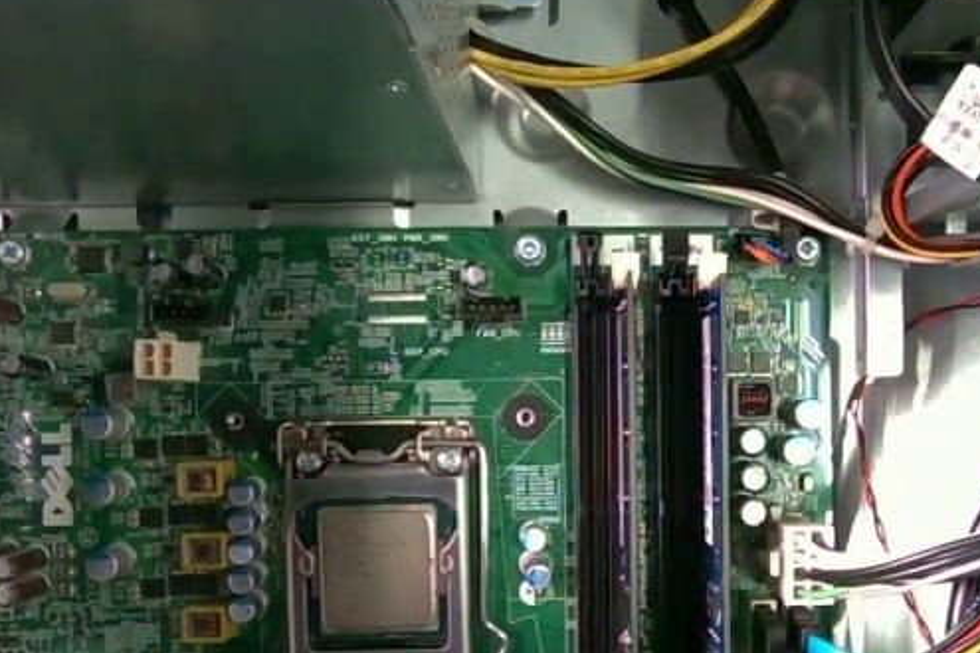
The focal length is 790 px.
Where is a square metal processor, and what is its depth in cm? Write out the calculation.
Location: (379, 549)
Opposite edges: (377, 504), (380, 631)
Apparent span = sqrt((380 - 377)^2 + (631 - 504)^2) = 127 px
True span ≈ 3.2 cm
Depth = focal length * true span / apparent span = 790 * 3.2 / 127 = 19.9 cm
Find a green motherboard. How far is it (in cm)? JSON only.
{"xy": [228, 426], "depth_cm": 20.2}
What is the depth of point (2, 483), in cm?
20.1
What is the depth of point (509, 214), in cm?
21.3
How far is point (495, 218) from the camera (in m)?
0.212
